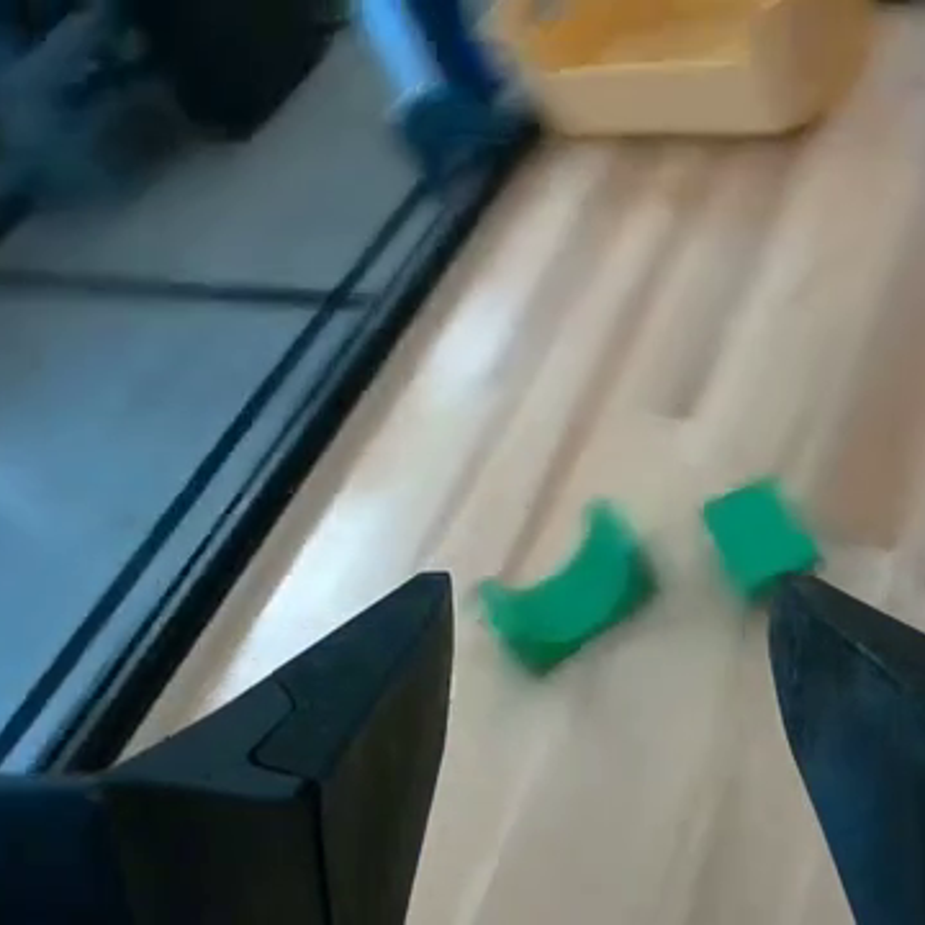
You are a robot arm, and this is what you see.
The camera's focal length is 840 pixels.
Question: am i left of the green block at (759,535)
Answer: yes

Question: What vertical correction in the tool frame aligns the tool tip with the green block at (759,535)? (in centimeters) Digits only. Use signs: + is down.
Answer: 6.1

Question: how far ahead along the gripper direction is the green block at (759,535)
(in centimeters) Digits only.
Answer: 16.1

